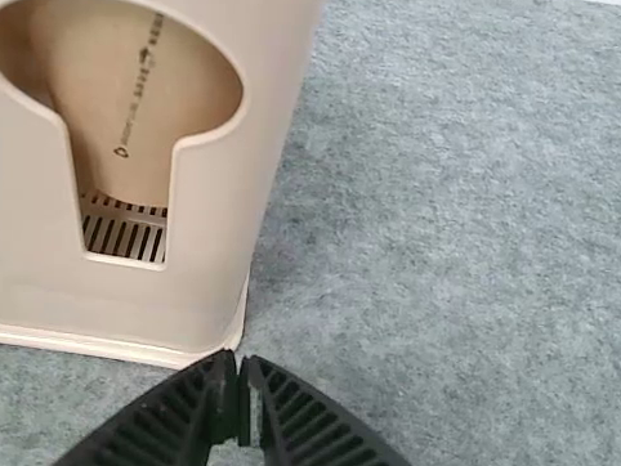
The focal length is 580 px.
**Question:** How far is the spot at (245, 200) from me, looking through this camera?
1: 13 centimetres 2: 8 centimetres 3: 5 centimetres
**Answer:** 1

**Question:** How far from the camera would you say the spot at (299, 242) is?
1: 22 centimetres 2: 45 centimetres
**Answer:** 1

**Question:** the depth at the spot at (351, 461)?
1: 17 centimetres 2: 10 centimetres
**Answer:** 2

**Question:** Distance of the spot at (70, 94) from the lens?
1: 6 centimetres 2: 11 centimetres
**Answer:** 2

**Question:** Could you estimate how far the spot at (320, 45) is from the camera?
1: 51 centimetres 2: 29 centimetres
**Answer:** 2

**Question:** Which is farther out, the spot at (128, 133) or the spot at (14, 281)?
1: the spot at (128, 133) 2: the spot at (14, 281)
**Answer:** 2

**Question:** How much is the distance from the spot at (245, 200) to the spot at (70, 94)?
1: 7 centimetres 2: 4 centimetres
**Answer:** 2

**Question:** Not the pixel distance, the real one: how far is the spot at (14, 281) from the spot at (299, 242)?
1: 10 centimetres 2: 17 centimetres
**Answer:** 1

